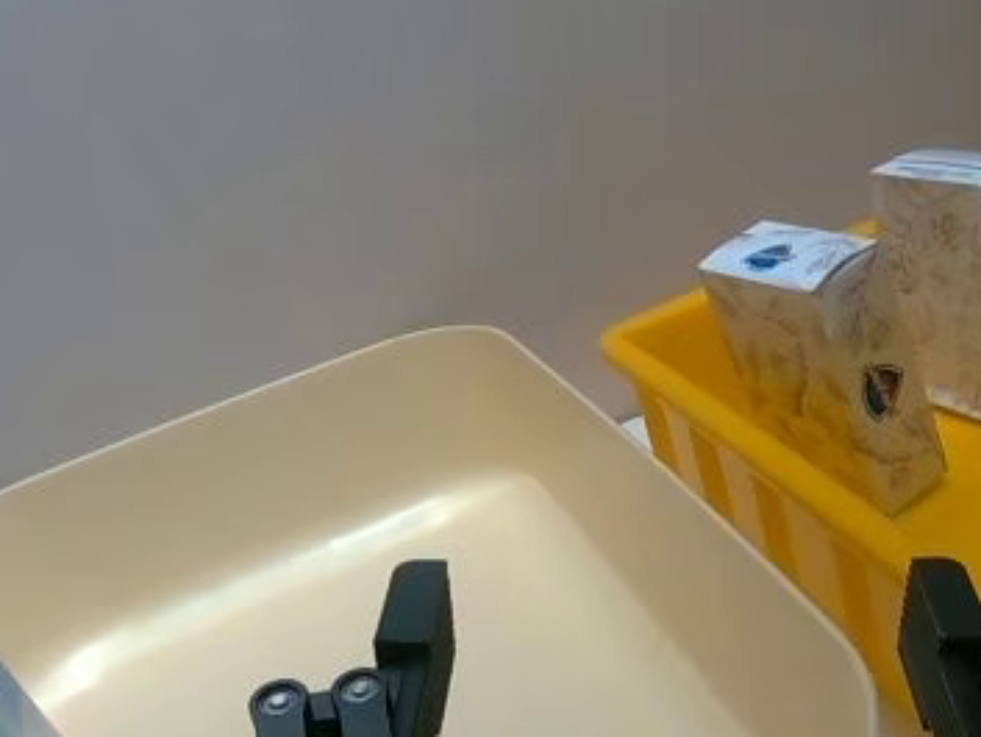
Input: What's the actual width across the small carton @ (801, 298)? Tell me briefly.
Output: Around 6.2 centimeters, I'd say.
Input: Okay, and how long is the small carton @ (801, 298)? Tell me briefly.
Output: Around 10.8 centimeters long.
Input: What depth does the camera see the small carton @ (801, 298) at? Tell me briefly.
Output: Approximately 35.0 centimeters.
